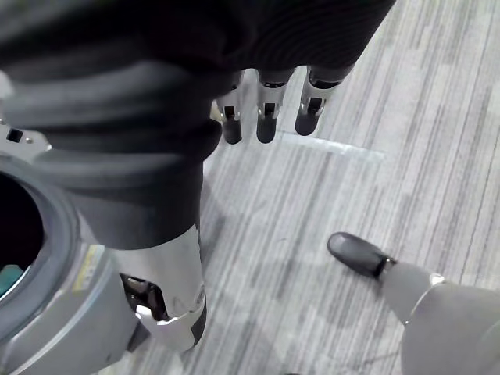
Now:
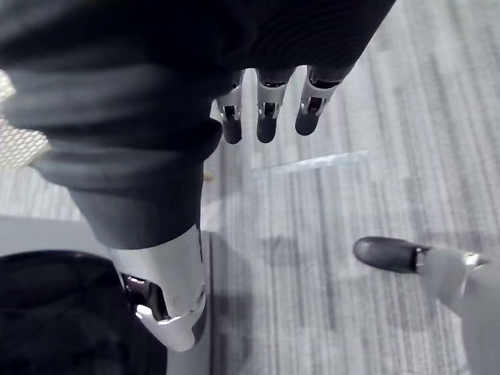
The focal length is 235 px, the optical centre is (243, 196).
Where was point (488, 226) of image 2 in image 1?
[456, 264]
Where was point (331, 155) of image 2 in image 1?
[349, 145]
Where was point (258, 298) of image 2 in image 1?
[222, 248]
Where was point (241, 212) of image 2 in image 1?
[238, 164]
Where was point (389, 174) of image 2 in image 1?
[393, 184]
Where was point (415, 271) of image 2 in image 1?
[376, 277]
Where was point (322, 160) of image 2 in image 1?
[338, 146]
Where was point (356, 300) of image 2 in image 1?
[310, 282]
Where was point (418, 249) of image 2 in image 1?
[387, 259]
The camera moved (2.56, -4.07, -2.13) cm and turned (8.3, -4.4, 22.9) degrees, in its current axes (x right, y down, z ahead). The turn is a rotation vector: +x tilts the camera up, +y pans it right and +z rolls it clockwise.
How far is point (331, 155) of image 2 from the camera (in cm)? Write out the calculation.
Same point in image 1: (349, 145)
Lens distortion: small
Corrected for the turn = (349, 145) rotated by (-8.3, 4.4, -22.9) degrees = (345, 137)
Shift in y = 137 - 155 = -18 px
Pixels from centre = 137 - 196 = -59 px
Depth = (focal length * move down - pixels from centre * move ahead) / shift = (235 * (-4.07) - (-59) * (-2.13)) / (-18) = (-956.45 - 125.67) / (-18) = -1082.12 / (-18) = 60.1 cm
